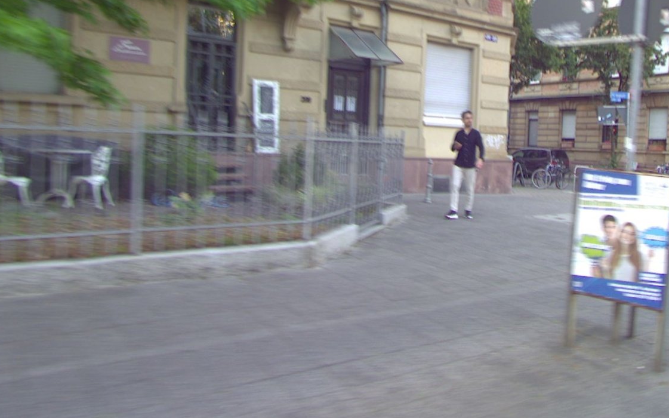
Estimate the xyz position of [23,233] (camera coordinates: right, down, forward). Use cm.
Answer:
(-280, 20, 574)

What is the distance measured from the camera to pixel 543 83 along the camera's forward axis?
114ft

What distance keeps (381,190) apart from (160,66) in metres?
4.94

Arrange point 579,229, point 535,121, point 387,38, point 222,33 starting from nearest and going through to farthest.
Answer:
1. point 579,229
2. point 222,33
3. point 387,38
4. point 535,121

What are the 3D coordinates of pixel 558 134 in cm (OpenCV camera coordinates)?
(1335, -424, 3403)

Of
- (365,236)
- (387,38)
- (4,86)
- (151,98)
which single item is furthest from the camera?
(387,38)

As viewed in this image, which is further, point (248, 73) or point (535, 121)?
point (535, 121)

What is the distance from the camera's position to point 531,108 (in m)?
36.0

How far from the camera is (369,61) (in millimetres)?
13333

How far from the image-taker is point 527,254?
701cm

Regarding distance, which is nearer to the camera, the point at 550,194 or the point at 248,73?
the point at 248,73

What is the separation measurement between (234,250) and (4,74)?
6.56m

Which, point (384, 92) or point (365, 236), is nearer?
point (365, 236)

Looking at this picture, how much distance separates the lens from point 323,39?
12.5 m

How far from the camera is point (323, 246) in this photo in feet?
20.6

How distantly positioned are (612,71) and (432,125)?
17.2 metres

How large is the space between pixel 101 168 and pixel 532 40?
56.9 ft

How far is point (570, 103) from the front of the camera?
33.2 meters

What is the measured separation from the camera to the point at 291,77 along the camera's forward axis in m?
12.2

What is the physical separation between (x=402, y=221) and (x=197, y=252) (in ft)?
13.6

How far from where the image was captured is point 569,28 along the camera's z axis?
14.2 ft

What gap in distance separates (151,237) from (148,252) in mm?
571

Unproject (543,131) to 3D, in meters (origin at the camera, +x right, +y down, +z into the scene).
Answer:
(12.79, -4.57, 35.02)
